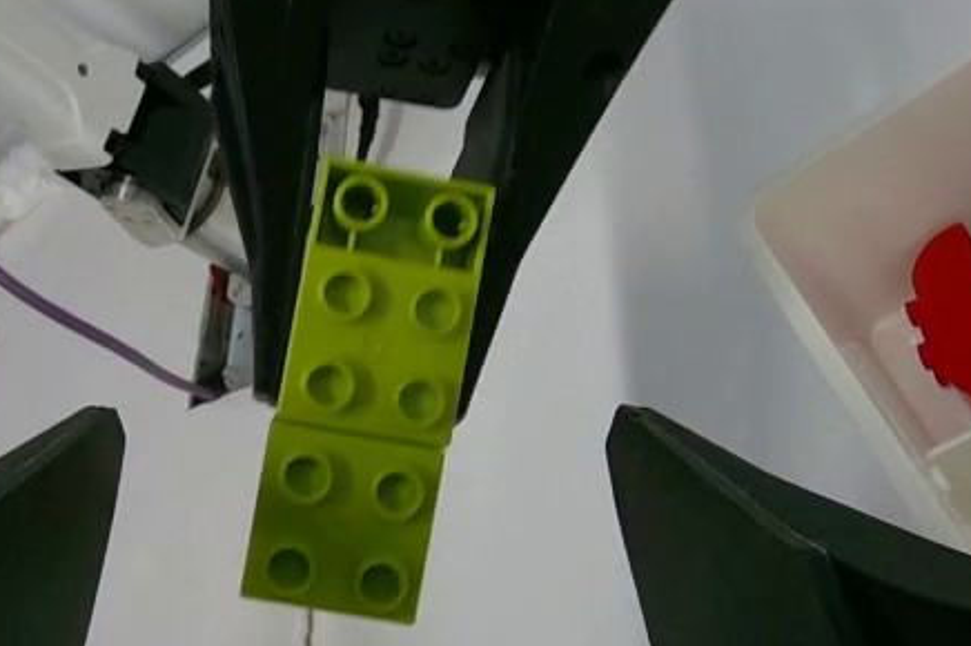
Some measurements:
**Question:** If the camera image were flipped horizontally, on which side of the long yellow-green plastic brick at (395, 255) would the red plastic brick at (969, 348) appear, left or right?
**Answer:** left

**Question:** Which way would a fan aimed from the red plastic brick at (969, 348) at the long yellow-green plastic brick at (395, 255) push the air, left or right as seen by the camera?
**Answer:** left

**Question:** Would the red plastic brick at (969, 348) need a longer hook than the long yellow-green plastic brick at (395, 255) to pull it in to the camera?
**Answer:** yes

